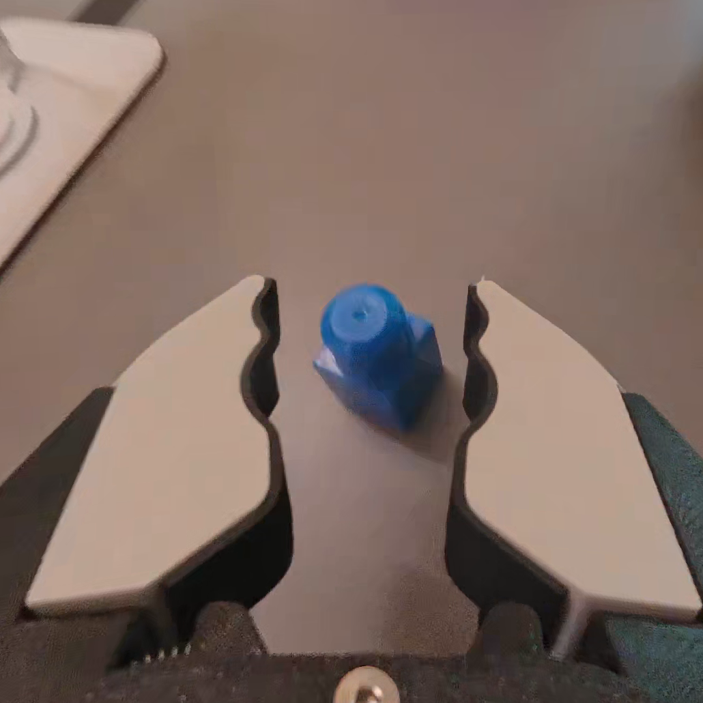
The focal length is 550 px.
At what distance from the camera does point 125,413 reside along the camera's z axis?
3.47 inches

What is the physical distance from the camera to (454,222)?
0.242 meters

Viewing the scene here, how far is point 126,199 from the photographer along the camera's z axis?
29.5 cm

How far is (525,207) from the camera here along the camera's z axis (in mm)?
238

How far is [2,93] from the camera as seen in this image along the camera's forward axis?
349mm

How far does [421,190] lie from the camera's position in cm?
25.4

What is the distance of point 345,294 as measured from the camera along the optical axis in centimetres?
17.1

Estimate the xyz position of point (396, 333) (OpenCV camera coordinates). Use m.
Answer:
(0.015, -0.007, 0.166)

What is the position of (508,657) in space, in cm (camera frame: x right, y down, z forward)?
(1.5, 2.9, 5.4)

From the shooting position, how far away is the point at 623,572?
0.065 meters

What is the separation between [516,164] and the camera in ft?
0.815

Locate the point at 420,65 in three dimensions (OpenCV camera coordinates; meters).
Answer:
(0.039, -0.158, 0.291)
